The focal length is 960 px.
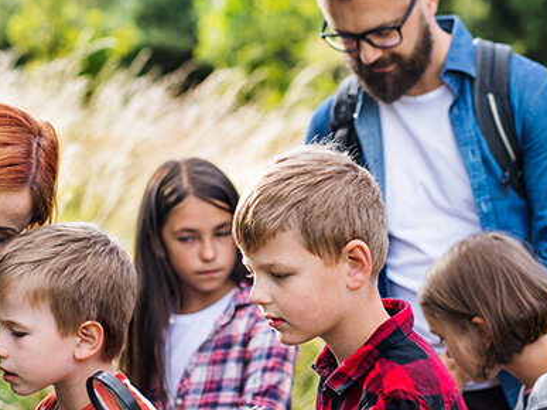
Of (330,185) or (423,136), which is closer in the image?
(330,185)

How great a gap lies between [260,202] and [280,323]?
27 centimetres

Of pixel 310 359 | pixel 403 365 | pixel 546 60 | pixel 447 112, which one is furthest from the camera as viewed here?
pixel 546 60

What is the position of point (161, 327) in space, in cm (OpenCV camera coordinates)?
(-39, 43, 337)

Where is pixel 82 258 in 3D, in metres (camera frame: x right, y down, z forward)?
(-0.48, 0.13, 2.42)

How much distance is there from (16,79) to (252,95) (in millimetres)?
3598

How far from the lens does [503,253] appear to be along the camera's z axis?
273 centimetres

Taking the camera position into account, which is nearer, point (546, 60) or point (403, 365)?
point (403, 365)

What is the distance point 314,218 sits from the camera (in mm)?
2134

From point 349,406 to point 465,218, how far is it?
48.6 inches

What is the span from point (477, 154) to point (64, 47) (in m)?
11.7

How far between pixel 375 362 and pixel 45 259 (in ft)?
2.80

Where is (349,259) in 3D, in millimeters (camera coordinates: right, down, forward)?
(171, 122, 2161)

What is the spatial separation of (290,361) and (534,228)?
91cm

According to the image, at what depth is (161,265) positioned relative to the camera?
3.47 m

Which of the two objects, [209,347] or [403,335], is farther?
[209,347]

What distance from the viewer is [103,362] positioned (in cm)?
246

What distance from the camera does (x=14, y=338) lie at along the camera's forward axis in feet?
7.75

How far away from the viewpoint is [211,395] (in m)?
3.21

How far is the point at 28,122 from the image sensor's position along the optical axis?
2.54 meters

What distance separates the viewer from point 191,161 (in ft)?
11.8

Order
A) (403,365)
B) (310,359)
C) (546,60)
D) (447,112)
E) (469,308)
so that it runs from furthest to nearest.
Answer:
(546,60) > (310,359) > (447,112) > (469,308) > (403,365)

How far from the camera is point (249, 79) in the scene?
33.1ft
